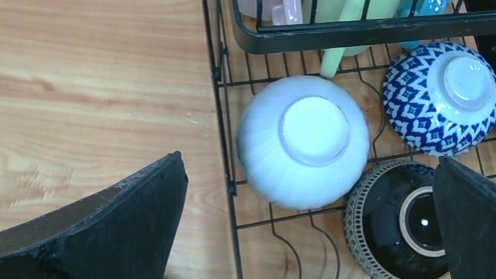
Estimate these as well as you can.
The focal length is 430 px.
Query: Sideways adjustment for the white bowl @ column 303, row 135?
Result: 6 mm to the left.
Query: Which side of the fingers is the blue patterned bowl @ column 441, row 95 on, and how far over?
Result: 113 mm to the right.
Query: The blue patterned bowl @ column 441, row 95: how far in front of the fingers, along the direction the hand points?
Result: 169 mm.
